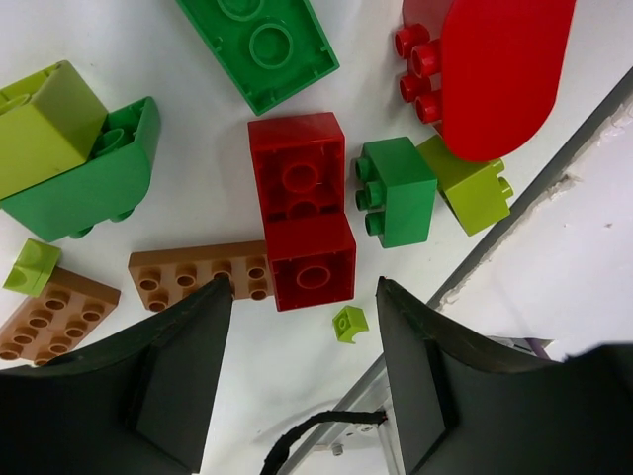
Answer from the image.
Of the two, the surface at (424, 170) and the surface at (0, 262), the farther is the surface at (0, 262).
Of the two, the surface at (407, 124) and the surface at (151, 397), the farther is the surface at (407, 124).
Of the two, the surface at (223, 107) and the surface at (556, 290), the farther is the surface at (556, 290).
The depth of the surface at (103, 334) is 209 millimeters.
